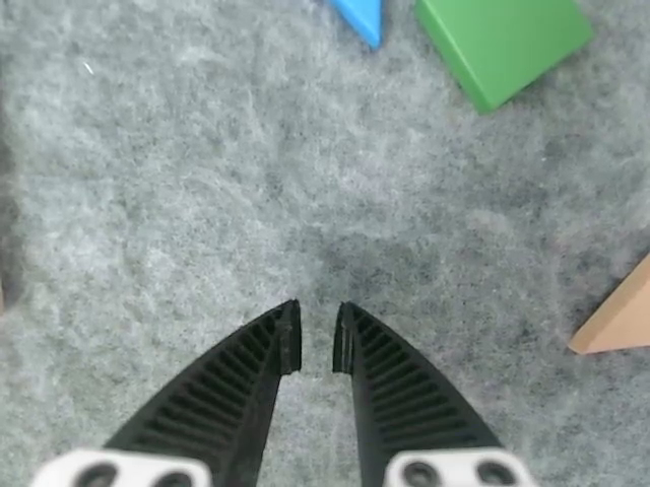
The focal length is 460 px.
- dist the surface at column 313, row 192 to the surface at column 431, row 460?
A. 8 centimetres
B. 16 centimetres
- A
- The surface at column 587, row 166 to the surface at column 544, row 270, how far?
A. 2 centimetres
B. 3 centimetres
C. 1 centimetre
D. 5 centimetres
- B
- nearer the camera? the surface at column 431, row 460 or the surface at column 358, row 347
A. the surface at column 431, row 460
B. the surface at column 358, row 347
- A
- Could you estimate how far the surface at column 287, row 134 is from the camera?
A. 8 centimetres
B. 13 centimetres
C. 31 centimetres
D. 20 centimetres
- B
